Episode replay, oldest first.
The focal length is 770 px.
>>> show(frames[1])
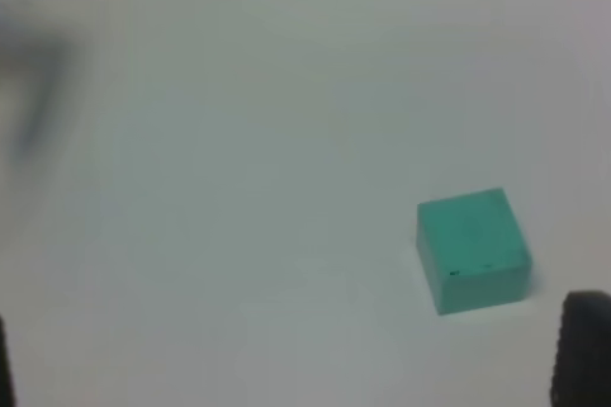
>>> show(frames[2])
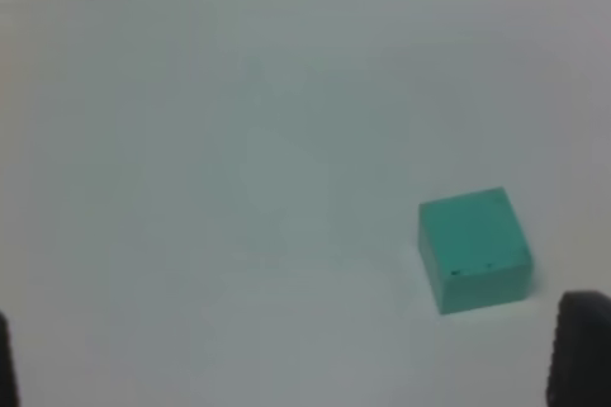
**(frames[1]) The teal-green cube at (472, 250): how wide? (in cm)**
It measures about 4.8 centimetres.

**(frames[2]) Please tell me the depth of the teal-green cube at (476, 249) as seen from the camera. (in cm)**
Around 35.0 centimetres.

